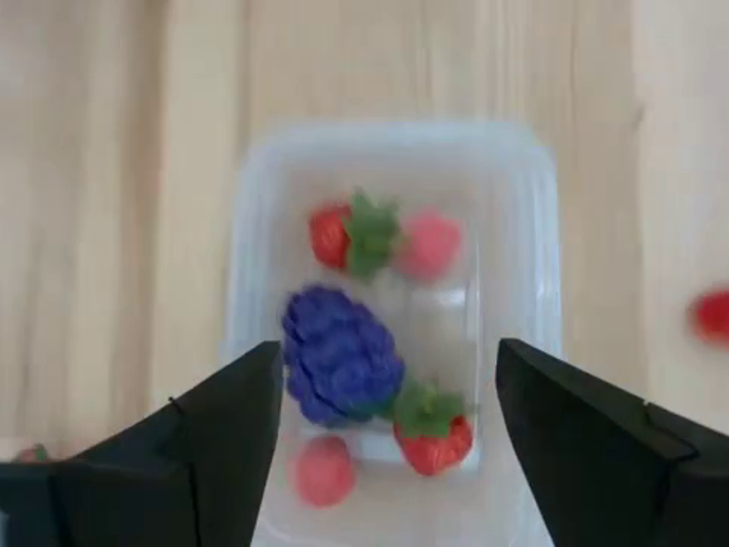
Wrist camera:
Operator: Which direction, left or right, aligns the end effector with the purple fruit seen at (342, 353)?
Robot: left
Operator: Is the tub seen at (251, 228) sitting left or right of the fingertips?
Robot: left
Operator: how much further forward from fingertips to the purple fruit seen at (342, 353)
Robot: 7.2 centimeters
